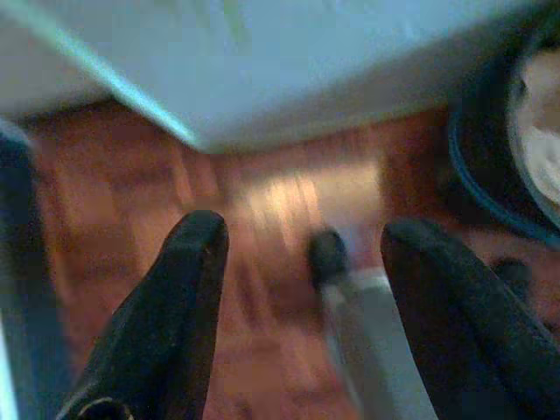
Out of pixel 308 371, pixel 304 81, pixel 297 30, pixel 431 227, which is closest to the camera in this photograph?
pixel 431 227

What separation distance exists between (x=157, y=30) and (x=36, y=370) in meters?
0.636

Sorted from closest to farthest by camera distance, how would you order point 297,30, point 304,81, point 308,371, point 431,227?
point 431,227, point 297,30, point 304,81, point 308,371

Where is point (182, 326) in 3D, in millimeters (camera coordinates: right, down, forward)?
(-17, 20, 59)

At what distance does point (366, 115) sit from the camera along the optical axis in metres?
0.628

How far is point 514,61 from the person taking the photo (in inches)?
14.70

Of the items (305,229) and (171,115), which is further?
(305,229)

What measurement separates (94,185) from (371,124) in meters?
0.525

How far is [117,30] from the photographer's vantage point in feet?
0.863

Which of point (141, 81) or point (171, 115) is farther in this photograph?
point (171, 115)

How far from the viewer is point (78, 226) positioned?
67.0cm

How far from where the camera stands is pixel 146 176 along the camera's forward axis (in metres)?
0.664

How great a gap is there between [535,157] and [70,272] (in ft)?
2.557

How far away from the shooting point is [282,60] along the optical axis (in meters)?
0.363

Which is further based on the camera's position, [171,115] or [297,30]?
[171,115]

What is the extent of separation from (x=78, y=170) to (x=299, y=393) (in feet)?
1.909

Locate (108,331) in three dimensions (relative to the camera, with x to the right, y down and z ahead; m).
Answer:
(-0.030, 0.021, 0.060)

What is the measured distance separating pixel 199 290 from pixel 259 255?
22.82 inches

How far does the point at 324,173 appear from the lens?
0.640 meters

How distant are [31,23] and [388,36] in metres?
0.308

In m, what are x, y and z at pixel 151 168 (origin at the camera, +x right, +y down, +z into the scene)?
(-0.243, -0.075, 0.663)

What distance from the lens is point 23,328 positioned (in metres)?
0.609

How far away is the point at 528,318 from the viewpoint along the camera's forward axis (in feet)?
0.199
